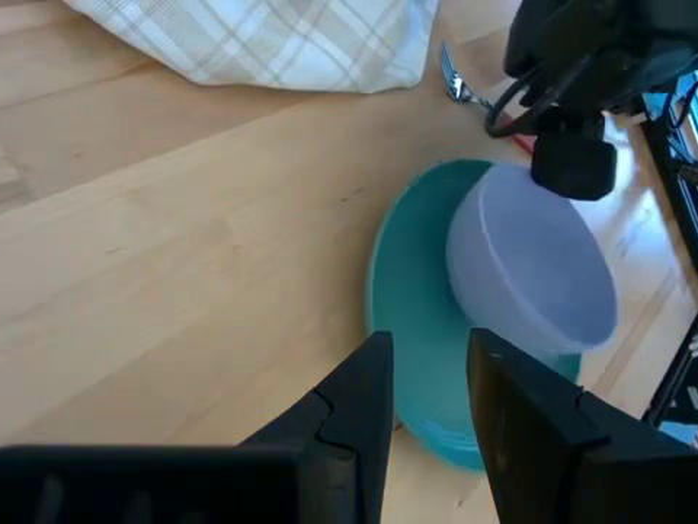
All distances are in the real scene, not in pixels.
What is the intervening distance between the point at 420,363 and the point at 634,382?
1.135 ft

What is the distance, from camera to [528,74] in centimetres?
32.6

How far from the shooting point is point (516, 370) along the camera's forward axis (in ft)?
0.26

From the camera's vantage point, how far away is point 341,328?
0.33m

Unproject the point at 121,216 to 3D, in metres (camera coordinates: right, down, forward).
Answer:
(-0.124, -0.025, 0.264)

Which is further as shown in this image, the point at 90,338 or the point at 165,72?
the point at 165,72

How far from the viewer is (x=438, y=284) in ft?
1.24

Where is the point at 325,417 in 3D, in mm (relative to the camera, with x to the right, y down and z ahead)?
(-3, 21, 65)

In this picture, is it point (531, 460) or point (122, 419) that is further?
point (122, 419)

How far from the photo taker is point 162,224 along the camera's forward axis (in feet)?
0.90

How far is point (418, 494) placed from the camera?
0.35 meters

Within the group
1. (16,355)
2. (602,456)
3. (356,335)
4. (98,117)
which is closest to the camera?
(602,456)

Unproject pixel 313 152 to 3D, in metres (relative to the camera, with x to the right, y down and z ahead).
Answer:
(-0.025, -0.078, 0.337)

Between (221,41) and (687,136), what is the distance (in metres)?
0.71

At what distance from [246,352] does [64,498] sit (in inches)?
10.22

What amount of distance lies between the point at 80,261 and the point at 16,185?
4.6 cm

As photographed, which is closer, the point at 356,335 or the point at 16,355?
the point at 16,355

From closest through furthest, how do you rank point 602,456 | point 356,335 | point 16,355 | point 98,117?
point 602,456, point 16,355, point 98,117, point 356,335

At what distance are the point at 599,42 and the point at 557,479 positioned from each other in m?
0.28

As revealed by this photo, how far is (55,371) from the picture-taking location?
0.24 m

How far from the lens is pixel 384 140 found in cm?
37.5

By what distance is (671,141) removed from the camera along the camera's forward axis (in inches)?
24.92

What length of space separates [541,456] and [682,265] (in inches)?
29.40
